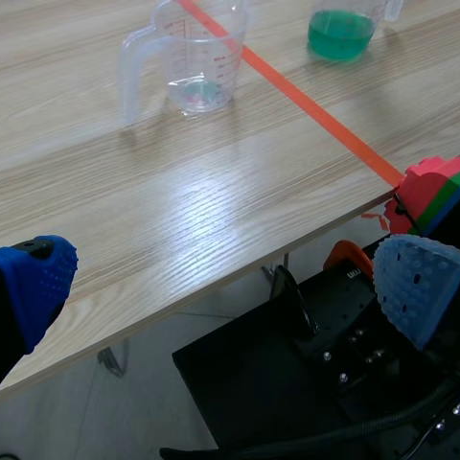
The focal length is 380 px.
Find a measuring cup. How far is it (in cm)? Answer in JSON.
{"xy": [199, 59], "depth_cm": 34.3}
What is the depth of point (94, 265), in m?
0.30
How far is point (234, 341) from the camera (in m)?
0.49
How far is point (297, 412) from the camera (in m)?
0.44
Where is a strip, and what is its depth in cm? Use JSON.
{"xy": [380, 167], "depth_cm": 35.5}
